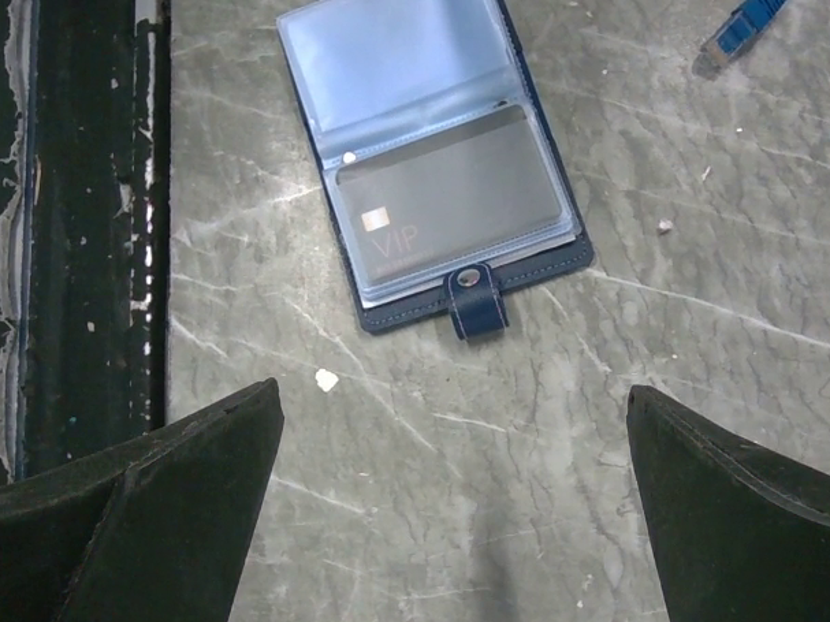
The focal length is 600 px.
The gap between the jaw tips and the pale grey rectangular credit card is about 5 inches.
